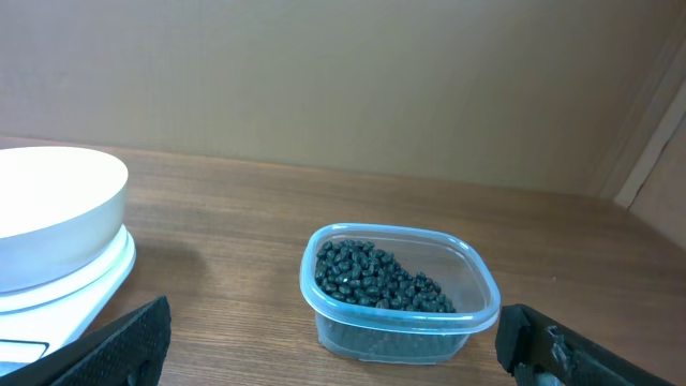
Query: Does the right side of the frame lie nearer to the scale at pixel (48, 311) than the left side does?
Result: no
Query: In photo terms, if a rope tied to the scale at pixel (48, 311) is pulled rightwards, does the scale at pixel (48, 311) move toward the centre or away from the centre?
Result: toward the centre
